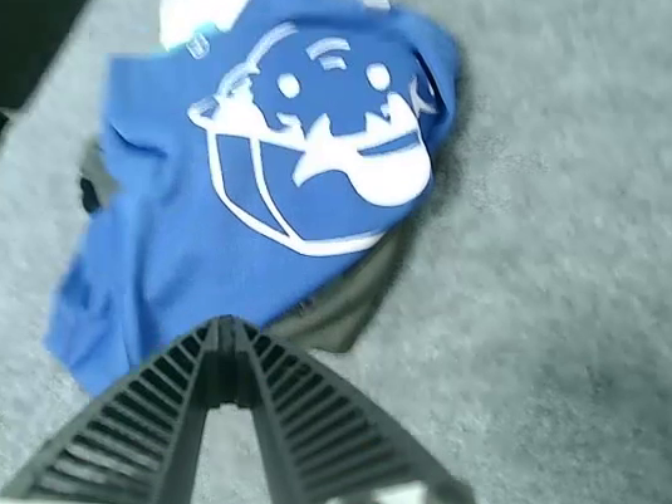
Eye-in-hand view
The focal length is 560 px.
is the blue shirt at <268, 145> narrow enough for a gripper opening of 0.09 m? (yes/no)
no
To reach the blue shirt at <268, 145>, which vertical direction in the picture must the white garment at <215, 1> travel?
down
